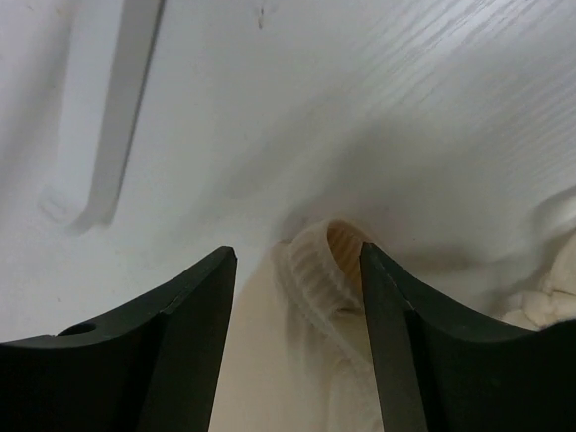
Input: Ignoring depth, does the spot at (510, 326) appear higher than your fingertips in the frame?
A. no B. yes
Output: A
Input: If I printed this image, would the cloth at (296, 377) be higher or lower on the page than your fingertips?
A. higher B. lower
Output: B
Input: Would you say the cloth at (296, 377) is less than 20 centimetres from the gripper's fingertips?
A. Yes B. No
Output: A
